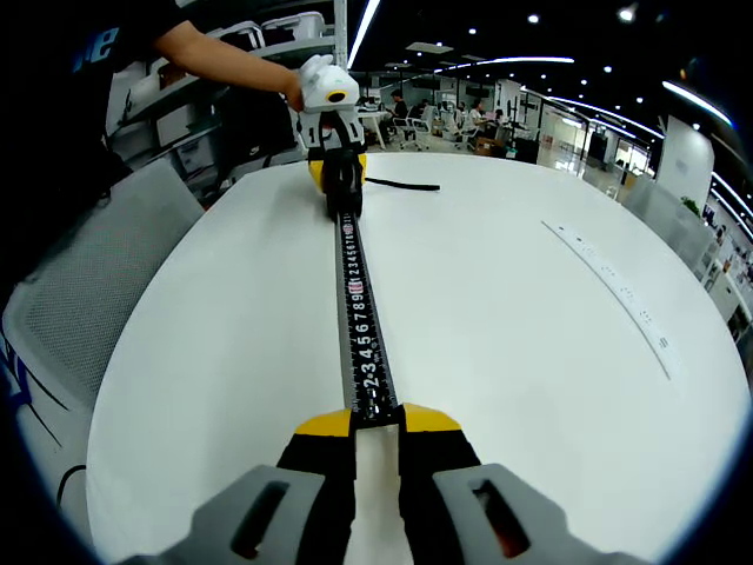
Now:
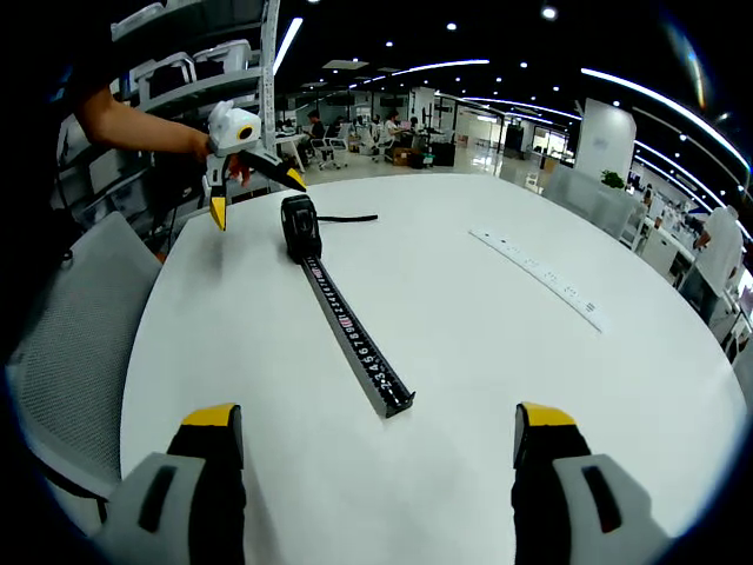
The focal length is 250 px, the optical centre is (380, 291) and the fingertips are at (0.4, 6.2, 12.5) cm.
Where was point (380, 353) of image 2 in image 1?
[381, 336]
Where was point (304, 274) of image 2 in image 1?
[333, 231]
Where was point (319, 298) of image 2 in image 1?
[337, 255]
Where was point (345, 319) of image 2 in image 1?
[357, 284]
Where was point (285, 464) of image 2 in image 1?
[223, 442]
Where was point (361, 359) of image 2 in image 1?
[354, 338]
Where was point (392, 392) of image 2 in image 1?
[376, 395]
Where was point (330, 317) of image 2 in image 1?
[339, 278]
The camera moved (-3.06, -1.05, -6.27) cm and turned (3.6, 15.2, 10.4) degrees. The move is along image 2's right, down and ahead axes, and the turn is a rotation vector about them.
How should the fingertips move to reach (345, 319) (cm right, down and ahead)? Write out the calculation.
In image 1: (357, 284)
Lens distortion: small
With the camera's turn undone = (357, 284) rotated by (-3.6, -15.2, -10.4) degrees = (288, 311)
Parallax in x = 288 - 345 = -57 px
Pixels from centre = 288 - 380 = -92 px
Depth = (focal length · move right - pixels from centre · move ahead) / parallax = (250 · (-3.06) - (-92) · (-6.27)) / (-57) = (-765 - 576.84) / (-57) = -1341.84 / (-57) = 23.5 cm
Right of the camera = (x - centre x) · depth / focal length = (345 - 380) · 23.5 / 250 = -3.3 cm
Down from the camera = (y - centre y) · depth / focal length = (319 - 291) · 23.5 / 250 = 2.6 cm
Offset = (right, down, depth) - fingertips = (-3.3, 2.6, 23.5) - (0.4, 6.2, 12.5) = (-3.7, -3.6, 11.0) cm
Between the fingers? no
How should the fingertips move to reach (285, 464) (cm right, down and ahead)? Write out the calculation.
In image 1: (223, 442)
Lens distortion: too large to triangulate
Estimated depth ≈ 14.3 cm
Right of the camera ≈ -7.1 cm
Down from the camera ≈ 12.9 cm
Offset = (right, down, depth) - fingertips = (-7.1, 12.9, 14.3) - (0.4, 6.2, 12.5) = (-7.5, 6.7, 1.8) cm
Between the fingers? no
